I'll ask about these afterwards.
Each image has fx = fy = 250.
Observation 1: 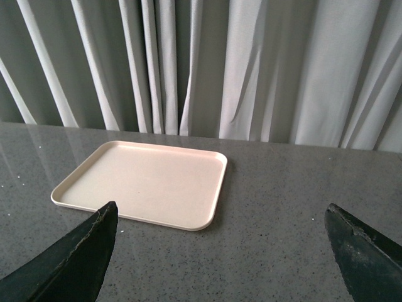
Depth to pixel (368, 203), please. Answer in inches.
17.4 in, roughly.
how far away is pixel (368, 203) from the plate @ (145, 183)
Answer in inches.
Close to 16.4 in.
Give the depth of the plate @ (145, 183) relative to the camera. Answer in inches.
Looks like 19.6 in.
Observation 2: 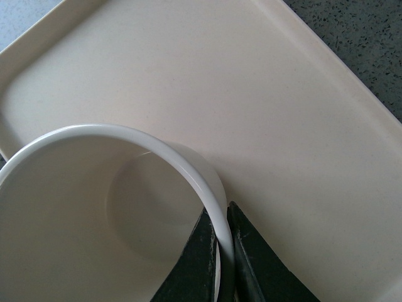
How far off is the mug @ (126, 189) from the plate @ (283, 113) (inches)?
About 4.8 in.
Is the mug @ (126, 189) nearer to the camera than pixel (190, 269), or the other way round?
Pixel (190, 269) is nearer the lens.
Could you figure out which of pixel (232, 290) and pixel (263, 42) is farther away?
Looks like pixel (263, 42).
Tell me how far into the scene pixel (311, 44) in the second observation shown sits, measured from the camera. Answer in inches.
About 6.9 in.
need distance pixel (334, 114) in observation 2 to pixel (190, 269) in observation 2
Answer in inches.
Estimated: 6.2 in.
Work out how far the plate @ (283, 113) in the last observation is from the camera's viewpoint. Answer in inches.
I'd estimate 7.0 in.
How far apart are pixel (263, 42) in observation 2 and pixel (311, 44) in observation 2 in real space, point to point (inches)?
Approximately 1.3 in.
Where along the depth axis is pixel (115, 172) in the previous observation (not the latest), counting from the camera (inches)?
I'd say 21.0 in.
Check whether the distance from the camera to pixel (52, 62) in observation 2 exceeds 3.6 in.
yes
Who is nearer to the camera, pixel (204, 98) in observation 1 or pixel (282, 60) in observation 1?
Pretty sure it's pixel (282, 60) in observation 1.
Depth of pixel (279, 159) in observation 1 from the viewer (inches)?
The camera is 22.4 in from pixel (279, 159) in observation 1.
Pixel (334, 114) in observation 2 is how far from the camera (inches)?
Depth: 6.9 in.
